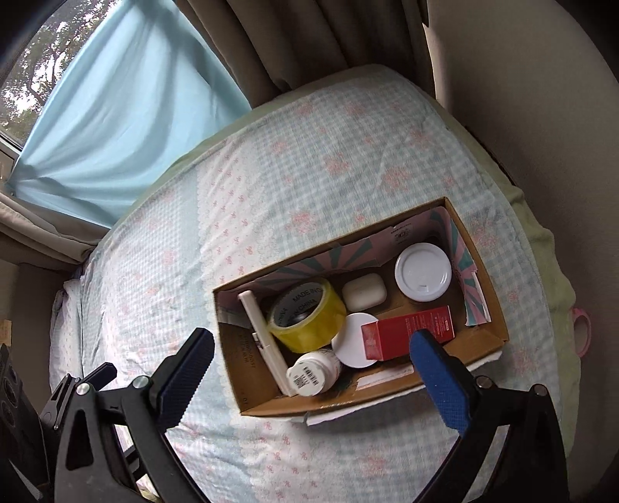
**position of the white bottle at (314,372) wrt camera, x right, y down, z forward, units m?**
0.004, 0.107, 0.219

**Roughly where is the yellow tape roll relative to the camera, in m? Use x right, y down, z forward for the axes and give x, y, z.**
-0.010, 0.081, 0.263

